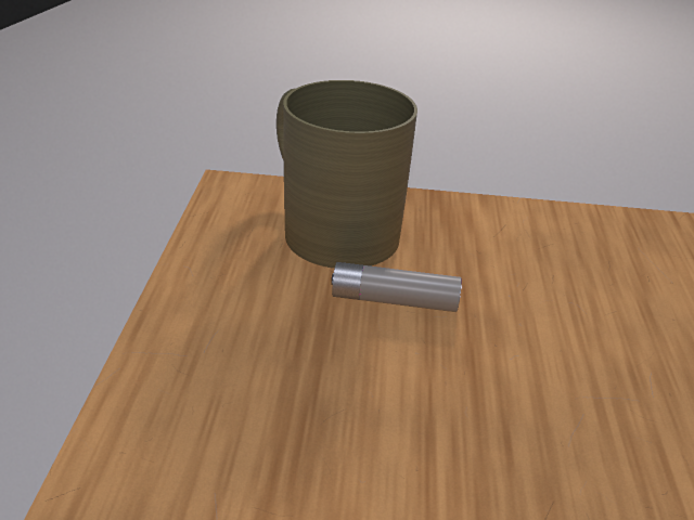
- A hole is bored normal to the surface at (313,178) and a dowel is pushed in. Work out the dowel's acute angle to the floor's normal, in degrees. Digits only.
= 89
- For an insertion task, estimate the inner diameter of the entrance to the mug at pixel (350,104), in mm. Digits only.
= 68
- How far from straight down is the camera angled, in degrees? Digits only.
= 56
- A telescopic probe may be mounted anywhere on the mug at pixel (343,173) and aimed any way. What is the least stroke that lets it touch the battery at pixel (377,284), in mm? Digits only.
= 14
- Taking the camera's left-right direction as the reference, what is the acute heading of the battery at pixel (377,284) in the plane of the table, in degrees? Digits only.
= 8
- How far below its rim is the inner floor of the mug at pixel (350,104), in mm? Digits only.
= 80
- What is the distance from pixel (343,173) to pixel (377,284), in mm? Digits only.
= 59
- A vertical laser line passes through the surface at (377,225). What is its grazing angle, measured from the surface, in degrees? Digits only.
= 2
